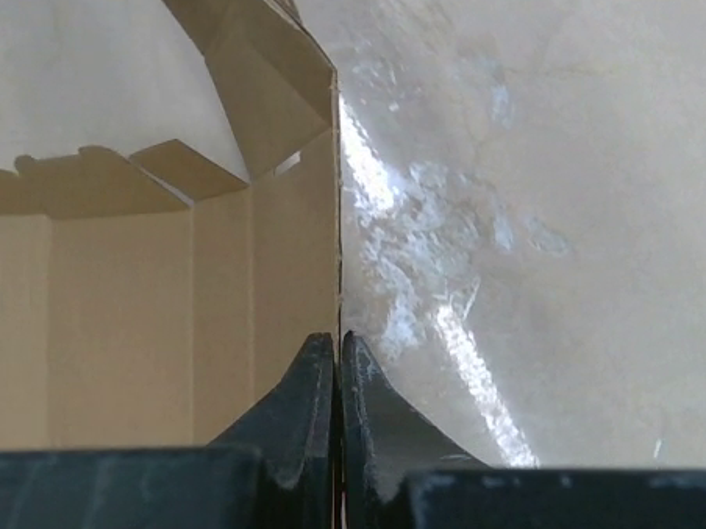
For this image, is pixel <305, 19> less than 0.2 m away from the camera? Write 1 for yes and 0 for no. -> 0
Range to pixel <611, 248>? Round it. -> ~0.32 m
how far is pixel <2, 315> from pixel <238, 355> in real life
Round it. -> ~0.15 m
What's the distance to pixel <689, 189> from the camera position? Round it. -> ~0.32 m
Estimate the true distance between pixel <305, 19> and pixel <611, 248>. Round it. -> ~0.21 m
